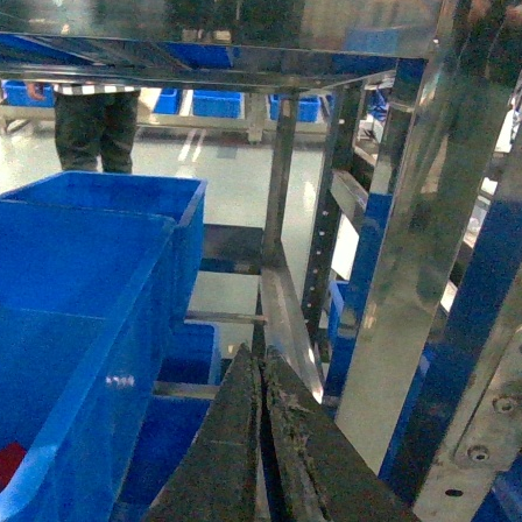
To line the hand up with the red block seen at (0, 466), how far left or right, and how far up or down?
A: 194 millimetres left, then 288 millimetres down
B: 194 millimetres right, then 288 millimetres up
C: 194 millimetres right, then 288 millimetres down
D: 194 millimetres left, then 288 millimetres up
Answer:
A
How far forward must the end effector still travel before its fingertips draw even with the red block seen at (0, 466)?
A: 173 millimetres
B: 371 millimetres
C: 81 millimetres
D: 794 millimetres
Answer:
A
